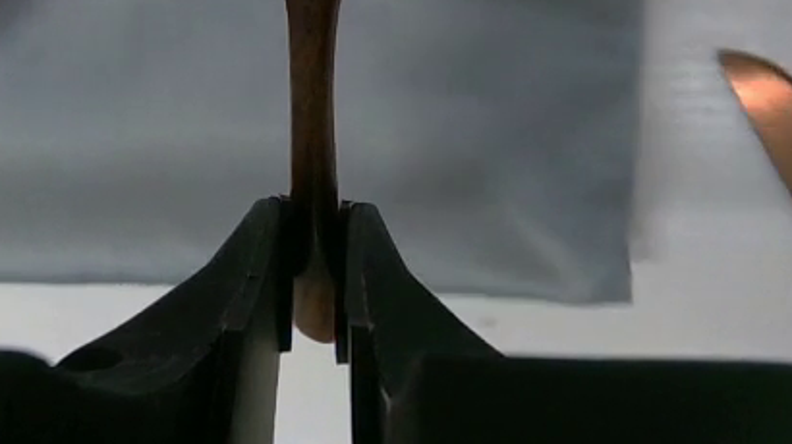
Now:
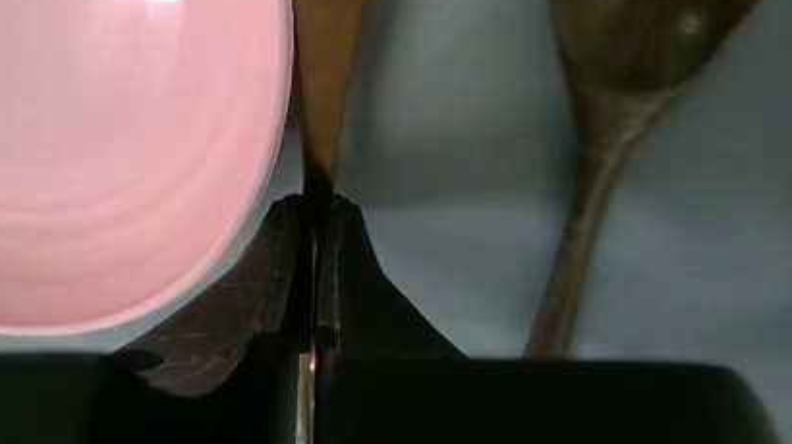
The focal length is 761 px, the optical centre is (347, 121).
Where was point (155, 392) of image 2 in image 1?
on the gripper
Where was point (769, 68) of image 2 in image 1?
out of view
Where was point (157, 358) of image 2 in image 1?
on the gripper
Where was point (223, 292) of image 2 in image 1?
on the gripper
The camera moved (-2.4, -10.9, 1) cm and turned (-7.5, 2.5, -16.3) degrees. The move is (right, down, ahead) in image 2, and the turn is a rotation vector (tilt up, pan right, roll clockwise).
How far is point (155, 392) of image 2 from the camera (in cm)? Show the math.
Match in image 1: it moves with the camera, so can't triangulate
Estimated depth ≈ 4.1 cm
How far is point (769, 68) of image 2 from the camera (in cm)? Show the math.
Match in image 1: out of view, so can't triangulate
Estimated depth ≈ 12.0 cm
